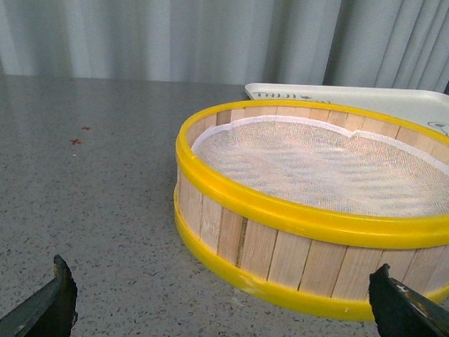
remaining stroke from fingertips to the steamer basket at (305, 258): 7.1 cm
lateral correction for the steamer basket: Right
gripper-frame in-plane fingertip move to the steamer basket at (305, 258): Right 5.3 cm, down 4.6 cm
